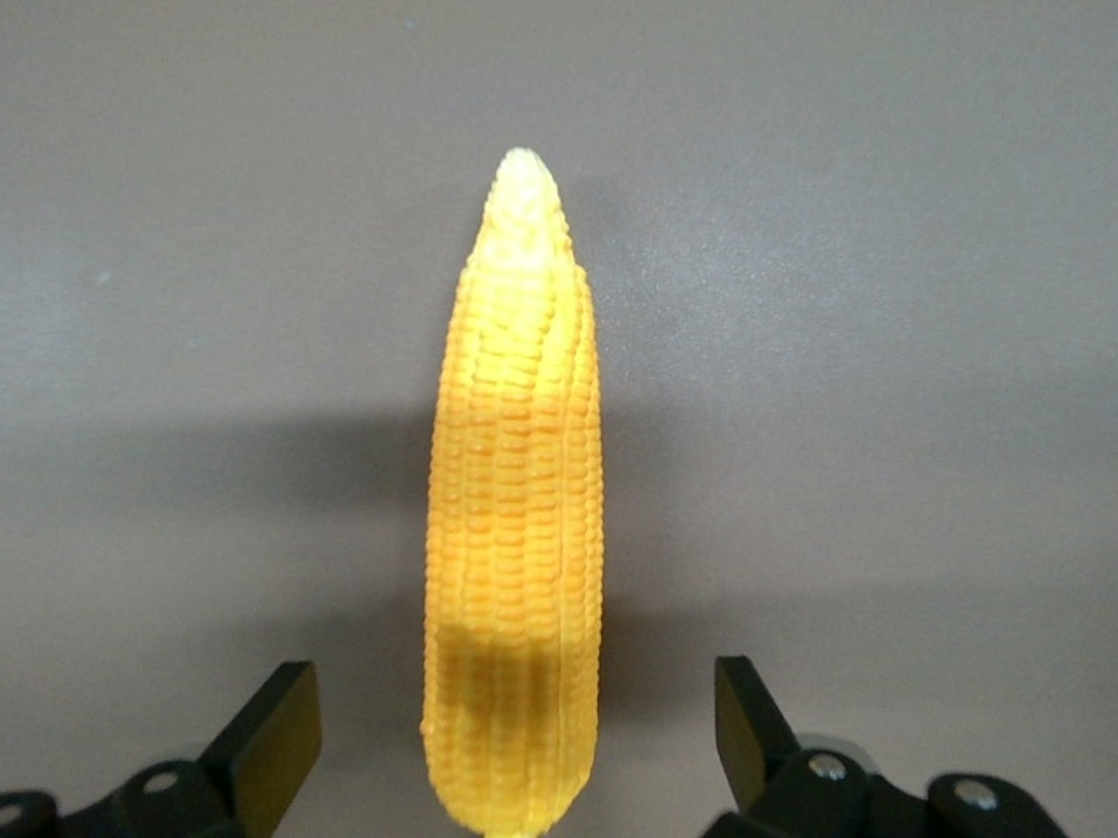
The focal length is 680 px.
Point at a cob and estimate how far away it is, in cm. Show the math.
Location: (514, 514)
Endpoints: (430, 491), (601, 495)
Span in pixels = sqrt((601 - 430)**2 + (495 - 491)**2) = 171 px
True span ~ 4.4 cm
Depth = focal length * true span / span in pixels = 680 * 4.4 / 171 = 17.5 cm
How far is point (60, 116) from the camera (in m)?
0.202
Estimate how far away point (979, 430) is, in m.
0.205
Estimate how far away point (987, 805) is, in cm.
9.2
